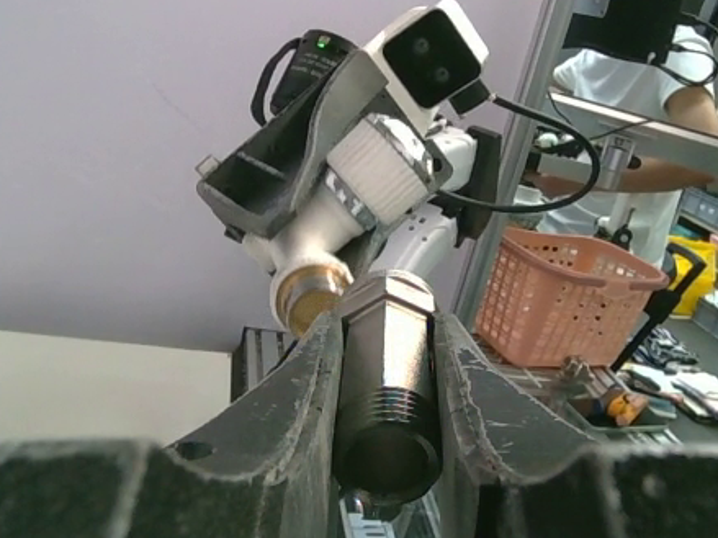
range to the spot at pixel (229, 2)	72 centimetres
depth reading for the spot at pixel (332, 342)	13 centimetres
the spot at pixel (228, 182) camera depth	27 centimetres
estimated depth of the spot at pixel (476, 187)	61 centimetres
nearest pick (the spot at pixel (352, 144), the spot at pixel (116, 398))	the spot at pixel (352, 144)
